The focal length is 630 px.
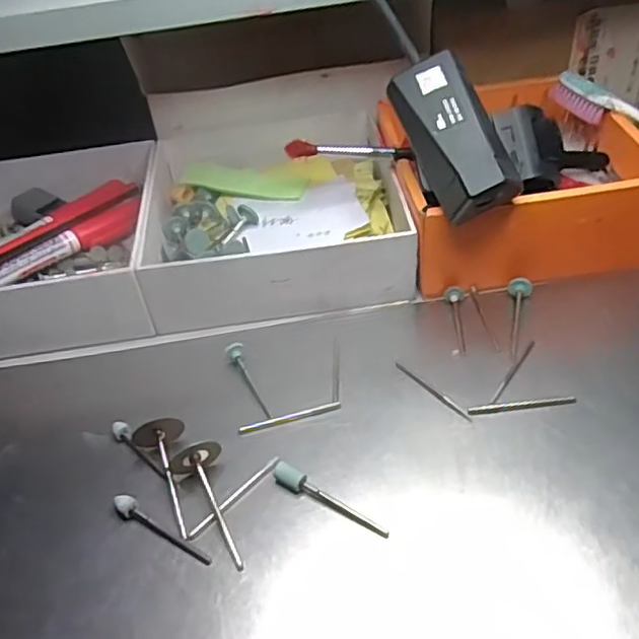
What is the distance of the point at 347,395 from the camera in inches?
10.75

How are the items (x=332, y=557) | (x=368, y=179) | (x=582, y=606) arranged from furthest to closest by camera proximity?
(x=368, y=179) → (x=332, y=557) → (x=582, y=606)

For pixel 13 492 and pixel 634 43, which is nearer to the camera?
pixel 13 492

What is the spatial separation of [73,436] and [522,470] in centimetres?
18.4

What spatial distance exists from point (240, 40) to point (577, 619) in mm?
420

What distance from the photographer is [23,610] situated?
0.218 meters

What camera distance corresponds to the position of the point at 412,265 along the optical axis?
0.301 meters

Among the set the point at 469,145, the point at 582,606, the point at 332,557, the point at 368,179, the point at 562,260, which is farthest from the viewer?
the point at 368,179

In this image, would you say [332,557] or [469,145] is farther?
[469,145]

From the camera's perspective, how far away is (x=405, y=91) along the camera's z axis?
27.1 centimetres

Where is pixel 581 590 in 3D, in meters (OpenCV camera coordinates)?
(0.083, 0.086, 0.200)

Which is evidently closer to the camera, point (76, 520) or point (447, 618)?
point (447, 618)

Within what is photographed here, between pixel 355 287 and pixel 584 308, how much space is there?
10.7cm

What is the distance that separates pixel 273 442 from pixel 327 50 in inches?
12.90

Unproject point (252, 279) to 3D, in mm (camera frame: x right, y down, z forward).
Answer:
(-32, -19, 297)

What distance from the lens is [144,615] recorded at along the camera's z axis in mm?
211

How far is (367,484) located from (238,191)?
199 millimetres

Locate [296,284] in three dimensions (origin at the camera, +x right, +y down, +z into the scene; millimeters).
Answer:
(-11, -17, 301)

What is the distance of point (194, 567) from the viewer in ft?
0.724

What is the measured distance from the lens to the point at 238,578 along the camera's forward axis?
21.6 centimetres

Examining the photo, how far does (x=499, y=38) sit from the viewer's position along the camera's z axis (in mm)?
364

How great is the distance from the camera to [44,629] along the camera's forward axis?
211mm

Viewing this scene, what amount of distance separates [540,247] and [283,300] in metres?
0.124
